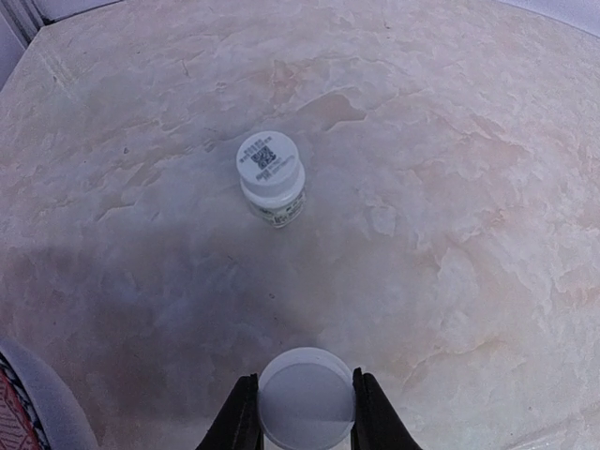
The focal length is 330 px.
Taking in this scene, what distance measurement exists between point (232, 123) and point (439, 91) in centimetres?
14.7

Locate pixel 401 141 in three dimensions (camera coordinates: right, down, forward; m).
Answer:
(0.062, -0.052, 0.194)

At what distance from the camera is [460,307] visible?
6.18 inches

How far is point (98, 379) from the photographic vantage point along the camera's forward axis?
0.141 m

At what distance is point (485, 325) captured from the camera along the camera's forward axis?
15.3 centimetres

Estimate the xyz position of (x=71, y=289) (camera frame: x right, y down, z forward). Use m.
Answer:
(-0.133, 0.037, 0.158)

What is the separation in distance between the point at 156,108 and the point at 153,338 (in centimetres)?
15.1

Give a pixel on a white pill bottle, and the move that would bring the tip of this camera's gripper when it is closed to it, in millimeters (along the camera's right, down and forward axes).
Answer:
(307, 403), offset (0, 0, -10)

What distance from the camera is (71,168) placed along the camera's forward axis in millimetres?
188

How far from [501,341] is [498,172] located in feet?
0.347

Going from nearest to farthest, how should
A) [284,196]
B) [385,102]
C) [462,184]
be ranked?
[284,196] → [462,184] → [385,102]

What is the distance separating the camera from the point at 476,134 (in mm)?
198

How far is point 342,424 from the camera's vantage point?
0.082m

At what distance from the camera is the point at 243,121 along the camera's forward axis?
0.198 m

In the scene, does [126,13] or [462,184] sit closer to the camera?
[462,184]

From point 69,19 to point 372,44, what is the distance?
0.341m

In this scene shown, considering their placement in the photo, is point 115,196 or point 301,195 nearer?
point 301,195

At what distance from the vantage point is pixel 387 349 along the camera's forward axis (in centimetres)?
15.0
